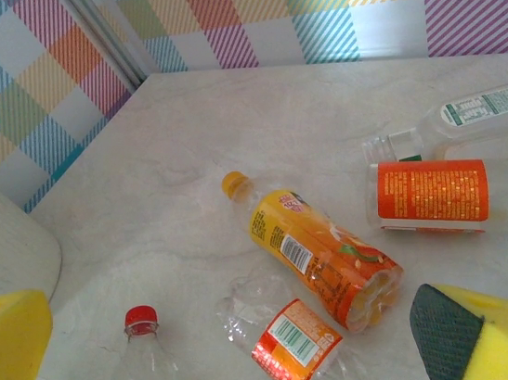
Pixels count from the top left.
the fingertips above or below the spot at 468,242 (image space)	Below.
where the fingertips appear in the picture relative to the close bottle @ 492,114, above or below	Below.
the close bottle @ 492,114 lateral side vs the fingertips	Right.
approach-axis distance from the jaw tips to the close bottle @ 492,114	22.0 cm.
